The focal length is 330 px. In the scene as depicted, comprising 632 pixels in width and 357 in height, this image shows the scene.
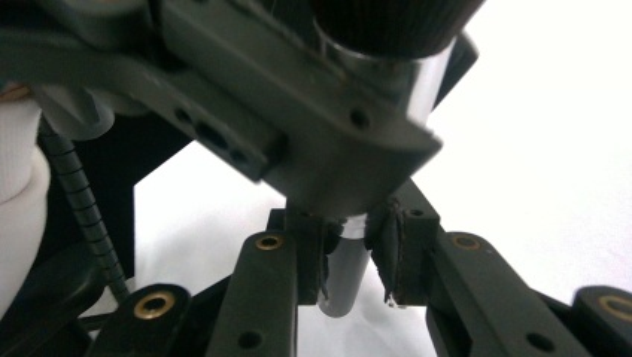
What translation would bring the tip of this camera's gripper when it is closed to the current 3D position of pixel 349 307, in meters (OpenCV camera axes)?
(0.005, 0.048, 0.024)

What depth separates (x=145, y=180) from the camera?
0.39 metres

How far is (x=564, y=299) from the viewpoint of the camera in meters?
0.12

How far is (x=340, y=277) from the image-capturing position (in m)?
0.10

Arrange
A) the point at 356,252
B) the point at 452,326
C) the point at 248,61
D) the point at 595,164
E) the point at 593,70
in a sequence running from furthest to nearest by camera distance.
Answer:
the point at 593,70, the point at 595,164, the point at 356,252, the point at 452,326, the point at 248,61

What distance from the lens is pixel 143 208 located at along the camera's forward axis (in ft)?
1.11

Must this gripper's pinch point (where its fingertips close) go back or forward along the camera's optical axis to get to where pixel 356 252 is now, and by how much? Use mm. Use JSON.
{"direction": "back", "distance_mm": 19}

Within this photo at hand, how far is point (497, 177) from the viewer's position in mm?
165

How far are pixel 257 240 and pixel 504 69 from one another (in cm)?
21.9

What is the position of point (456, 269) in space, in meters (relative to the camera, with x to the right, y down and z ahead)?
(0.028, 0.018, 0.064)

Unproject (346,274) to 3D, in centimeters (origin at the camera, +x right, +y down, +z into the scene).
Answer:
(1.0, 3.1, 10.3)

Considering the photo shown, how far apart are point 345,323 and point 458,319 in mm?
97

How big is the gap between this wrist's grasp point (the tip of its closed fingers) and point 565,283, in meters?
0.09

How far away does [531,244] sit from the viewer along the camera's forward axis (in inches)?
5.34

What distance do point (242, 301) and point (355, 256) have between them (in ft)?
0.15

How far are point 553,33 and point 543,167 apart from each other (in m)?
0.12

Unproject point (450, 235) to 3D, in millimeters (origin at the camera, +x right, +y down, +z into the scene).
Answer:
(32, 14, 76)

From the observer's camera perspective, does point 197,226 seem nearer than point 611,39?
No

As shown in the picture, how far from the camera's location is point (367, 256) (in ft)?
0.32

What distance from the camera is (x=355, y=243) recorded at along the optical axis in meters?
0.09

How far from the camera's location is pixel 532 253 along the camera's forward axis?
133mm

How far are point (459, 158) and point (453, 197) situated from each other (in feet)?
0.09

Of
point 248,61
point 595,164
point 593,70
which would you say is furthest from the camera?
point 593,70

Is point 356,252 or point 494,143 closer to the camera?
point 356,252

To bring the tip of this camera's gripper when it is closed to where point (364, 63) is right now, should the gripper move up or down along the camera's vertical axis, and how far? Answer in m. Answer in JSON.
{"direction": "up", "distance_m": 0.025}

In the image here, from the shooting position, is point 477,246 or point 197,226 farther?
point 197,226

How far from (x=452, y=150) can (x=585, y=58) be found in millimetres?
94
